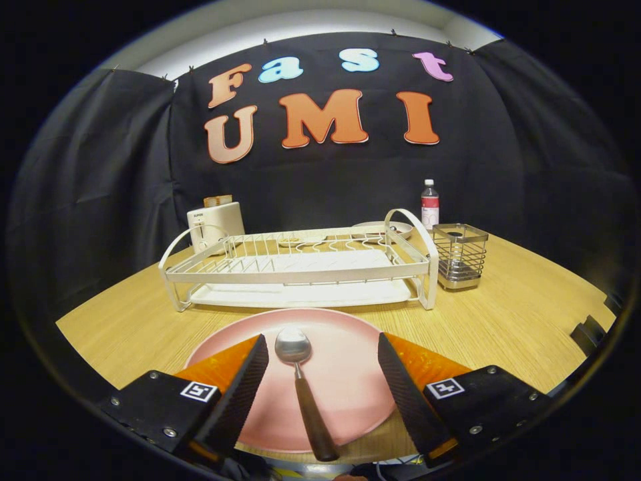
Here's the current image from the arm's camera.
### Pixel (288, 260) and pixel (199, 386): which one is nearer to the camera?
pixel (199, 386)

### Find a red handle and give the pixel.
no red handle in view

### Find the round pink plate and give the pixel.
(348, 373)

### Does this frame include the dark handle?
yes

